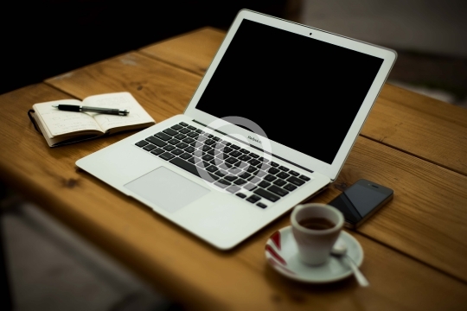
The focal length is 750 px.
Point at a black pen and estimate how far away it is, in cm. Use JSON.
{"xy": [91, 109], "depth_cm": 129.3}
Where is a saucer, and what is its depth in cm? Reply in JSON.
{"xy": [303, 271], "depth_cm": 97.0}
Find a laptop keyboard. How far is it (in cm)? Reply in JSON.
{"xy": [224, 163], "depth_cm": 115.3}
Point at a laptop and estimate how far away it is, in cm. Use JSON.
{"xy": [252, 129], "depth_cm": 120.5}
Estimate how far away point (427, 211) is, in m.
1.10
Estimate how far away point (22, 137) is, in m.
1.24
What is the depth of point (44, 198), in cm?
109.9
